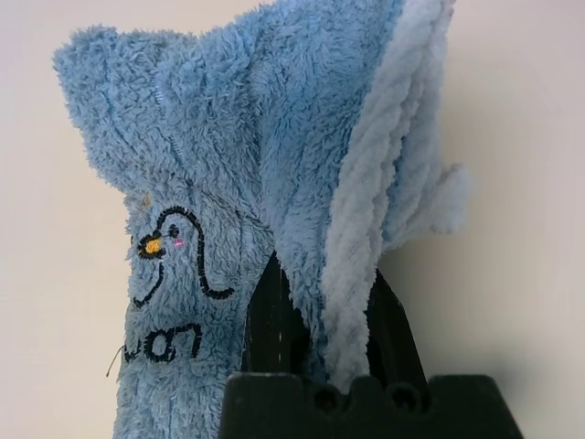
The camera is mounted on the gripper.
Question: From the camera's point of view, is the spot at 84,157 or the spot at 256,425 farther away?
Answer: The spot at 84,157.

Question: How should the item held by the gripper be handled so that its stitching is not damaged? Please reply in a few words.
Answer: Gently, without pulling loose threads.

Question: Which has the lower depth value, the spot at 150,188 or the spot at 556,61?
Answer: The spot at 150,188.

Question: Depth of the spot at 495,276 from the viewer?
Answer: ~13 centimetres.

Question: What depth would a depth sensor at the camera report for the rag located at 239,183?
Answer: ~11 centimetres.

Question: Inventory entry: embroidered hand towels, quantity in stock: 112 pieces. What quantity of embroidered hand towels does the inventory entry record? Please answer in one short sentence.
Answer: The inventory entry records 112 pieces in stock.

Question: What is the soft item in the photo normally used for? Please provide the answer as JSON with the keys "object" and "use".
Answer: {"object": "towel cloth", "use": "drying or wiping"}

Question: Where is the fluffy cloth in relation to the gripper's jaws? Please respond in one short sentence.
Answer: Part of the cloth is held between the jaws of the gripper.

